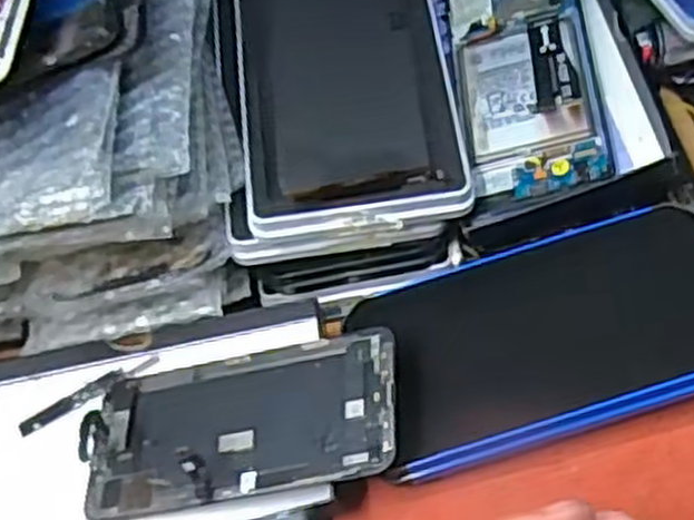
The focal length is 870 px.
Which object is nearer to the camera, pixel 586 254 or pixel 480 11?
pixel 586 254

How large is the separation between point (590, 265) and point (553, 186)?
0.041m

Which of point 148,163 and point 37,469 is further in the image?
point 37,469

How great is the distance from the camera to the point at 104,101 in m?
0.361

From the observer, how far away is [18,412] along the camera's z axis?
0.432 meters

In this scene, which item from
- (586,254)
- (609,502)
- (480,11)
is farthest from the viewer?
(480,11)

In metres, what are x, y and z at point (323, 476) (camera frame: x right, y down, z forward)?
(-0.008, 0.088, 0.358)

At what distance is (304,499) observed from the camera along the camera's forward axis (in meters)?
0.359

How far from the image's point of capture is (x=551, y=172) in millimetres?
394

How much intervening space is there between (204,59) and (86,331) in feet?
0.461

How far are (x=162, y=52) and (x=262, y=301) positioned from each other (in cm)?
12.3

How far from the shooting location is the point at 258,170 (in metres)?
0.407

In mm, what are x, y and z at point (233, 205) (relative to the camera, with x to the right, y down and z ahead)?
(-48, -24, 409)

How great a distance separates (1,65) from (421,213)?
0.166 metres

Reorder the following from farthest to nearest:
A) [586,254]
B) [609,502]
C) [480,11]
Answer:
[480,11], [586,254], [609,502]

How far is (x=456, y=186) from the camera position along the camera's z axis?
0.388 m

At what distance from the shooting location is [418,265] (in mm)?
429

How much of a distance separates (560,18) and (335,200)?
15.4 cm

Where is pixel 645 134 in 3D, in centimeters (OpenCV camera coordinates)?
(14.2, -6.1, 40.0)

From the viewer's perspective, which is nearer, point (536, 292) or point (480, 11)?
point (536, 292)

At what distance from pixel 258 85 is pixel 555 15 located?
15.1 centimetres

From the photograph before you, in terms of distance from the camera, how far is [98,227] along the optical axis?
0.371m

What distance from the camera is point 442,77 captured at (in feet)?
1.397
